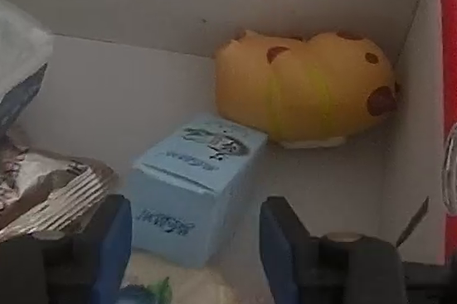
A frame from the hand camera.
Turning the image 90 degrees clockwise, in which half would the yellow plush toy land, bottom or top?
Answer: Bottom
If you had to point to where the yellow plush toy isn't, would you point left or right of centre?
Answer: Left
